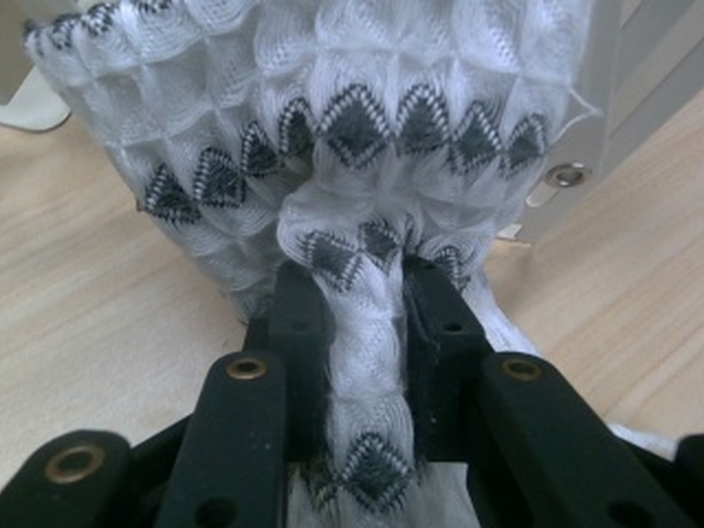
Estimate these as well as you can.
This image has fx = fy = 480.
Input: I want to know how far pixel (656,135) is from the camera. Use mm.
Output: Around 193 millimetres.
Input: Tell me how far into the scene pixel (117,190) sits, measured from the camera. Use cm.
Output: Pixel (117,190) sits about 15.1 centimetres away.
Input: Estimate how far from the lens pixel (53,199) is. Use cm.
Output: Somewhere near 14.6 centimetres.
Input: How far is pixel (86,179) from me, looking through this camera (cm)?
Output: 15.0 centimetres, roughly.
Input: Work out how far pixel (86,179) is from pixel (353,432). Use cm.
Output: It's about 12.7 centimetres.
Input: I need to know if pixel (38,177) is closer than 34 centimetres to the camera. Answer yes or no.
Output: yes
